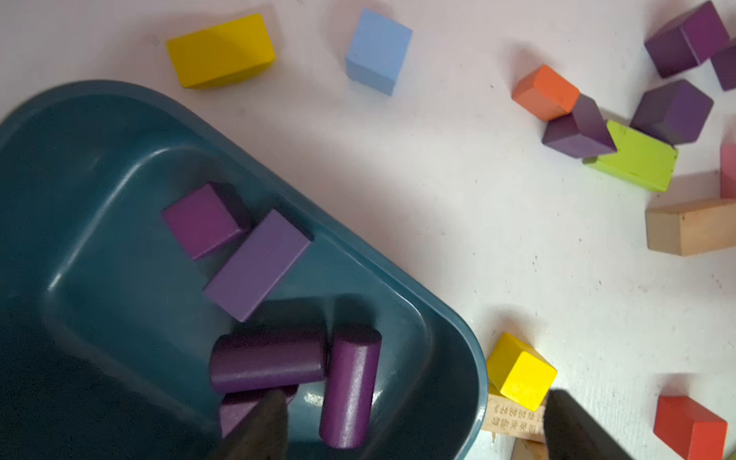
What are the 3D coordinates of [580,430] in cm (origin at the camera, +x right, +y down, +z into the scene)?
(4.8, 4.2, 7.3)

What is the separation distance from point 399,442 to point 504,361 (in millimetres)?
83

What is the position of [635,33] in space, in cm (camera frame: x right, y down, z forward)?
(19.2, -13.2, 21.7)

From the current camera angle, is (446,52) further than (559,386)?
No

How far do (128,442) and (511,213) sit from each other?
25.4 cm

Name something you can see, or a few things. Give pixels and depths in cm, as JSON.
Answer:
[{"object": "storage bin", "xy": [81, 235], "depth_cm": 21.7}]

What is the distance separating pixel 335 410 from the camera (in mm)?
208

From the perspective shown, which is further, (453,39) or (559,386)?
(559,386)

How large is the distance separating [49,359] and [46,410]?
2.9cm

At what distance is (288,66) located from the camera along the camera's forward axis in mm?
216

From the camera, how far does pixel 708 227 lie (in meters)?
0.202

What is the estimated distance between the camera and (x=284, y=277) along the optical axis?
22.6cm

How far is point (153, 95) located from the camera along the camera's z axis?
0.154 metres

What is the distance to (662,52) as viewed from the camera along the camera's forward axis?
8.24 inches

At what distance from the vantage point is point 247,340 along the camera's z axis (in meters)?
0.208

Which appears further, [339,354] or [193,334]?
[193,334]

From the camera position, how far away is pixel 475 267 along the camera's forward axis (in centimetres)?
23.1

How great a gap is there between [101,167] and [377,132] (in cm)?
15.2
